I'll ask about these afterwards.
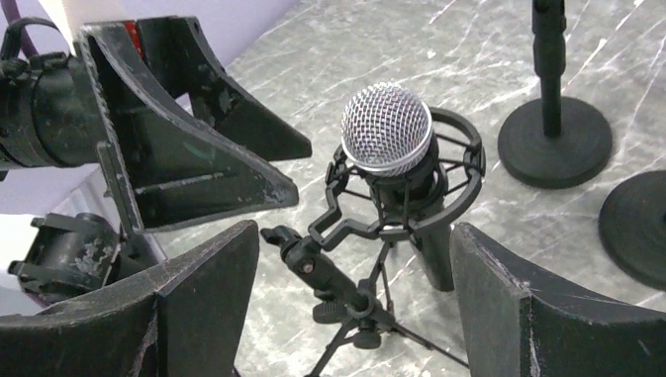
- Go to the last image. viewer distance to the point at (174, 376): 9.1 centimetres.
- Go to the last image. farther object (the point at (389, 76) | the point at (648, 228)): The point at (389, 76).
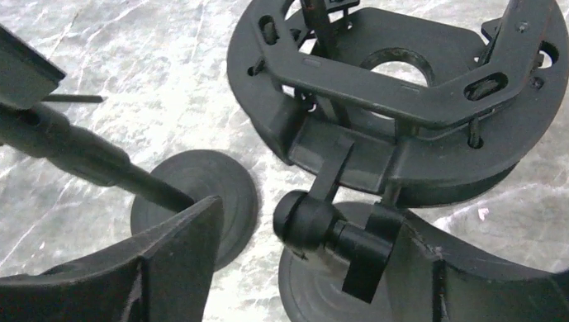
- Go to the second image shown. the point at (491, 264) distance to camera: 7.5 centimetres.
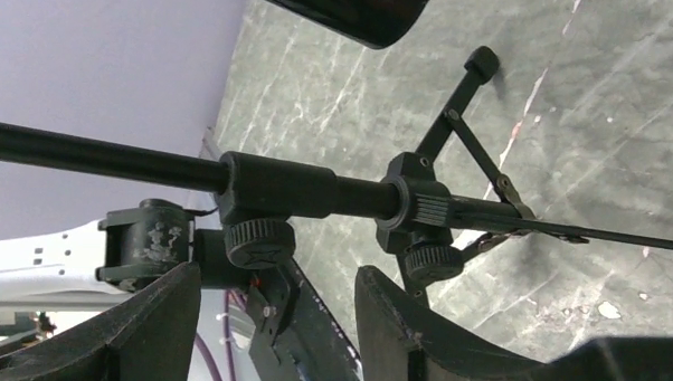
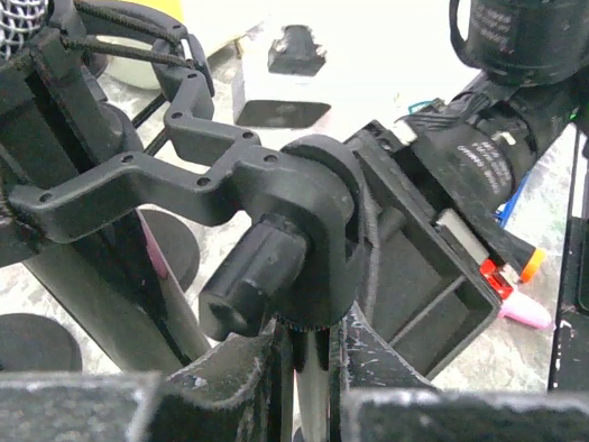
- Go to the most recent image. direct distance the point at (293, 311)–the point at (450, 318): 12.7 centimetres.
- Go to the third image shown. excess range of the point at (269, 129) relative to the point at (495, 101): 26.1 centimetres.
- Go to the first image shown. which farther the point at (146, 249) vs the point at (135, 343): The point at (146, 249).
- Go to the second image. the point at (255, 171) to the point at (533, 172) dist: 22.6 centimetres.
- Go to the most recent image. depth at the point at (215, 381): 7.6 centimetres.
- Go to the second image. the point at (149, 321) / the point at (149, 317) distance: 0.1 centimetres.
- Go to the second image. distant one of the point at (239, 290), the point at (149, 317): The point at (239, 290).
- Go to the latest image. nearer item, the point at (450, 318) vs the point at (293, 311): The point at (293, 311).
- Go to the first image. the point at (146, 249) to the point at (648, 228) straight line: 55.5 centimetres.
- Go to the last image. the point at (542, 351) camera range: 38.8 centimetres.
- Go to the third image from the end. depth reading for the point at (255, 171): 31.9 centimetres.
